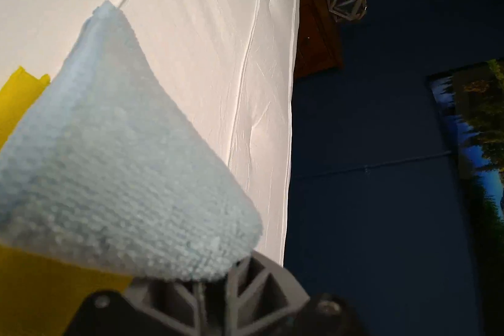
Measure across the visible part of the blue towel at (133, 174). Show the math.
Real span ~ 8.2 cm
Edges: (31, 106), (252, 253)
Apparent span = sqrt((252 - 31)**2 + (253 - 106)**2) = 265 px
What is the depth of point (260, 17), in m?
0.615
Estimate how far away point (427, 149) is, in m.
1.158
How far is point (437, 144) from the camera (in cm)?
114.1
